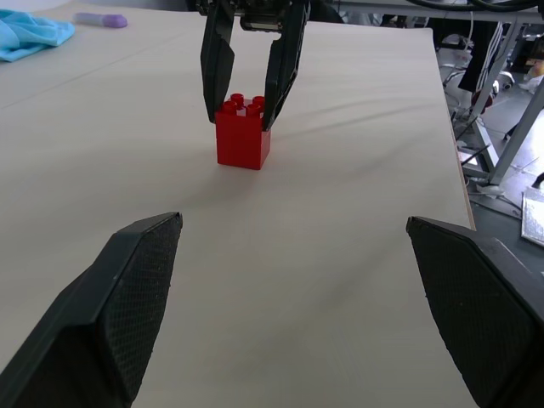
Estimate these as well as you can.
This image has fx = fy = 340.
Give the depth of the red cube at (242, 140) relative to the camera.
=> The z-distance from the camera to the red cube at (242, 140) is 22.5 cm.
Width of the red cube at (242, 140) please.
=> Side to side, the width of the red cube at (242, 140) is about 3.6 cm.
